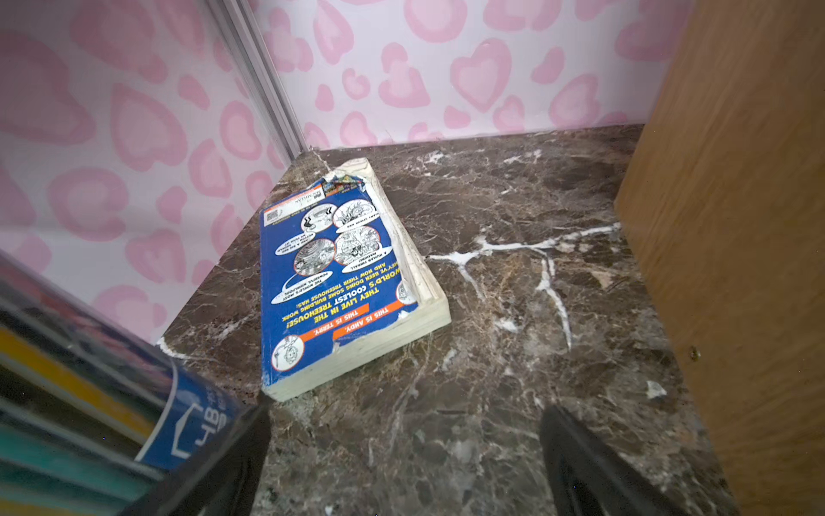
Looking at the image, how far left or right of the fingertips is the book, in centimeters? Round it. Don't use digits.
Four centimetres to the left

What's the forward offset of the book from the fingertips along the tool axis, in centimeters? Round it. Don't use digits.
Eleven centimetres

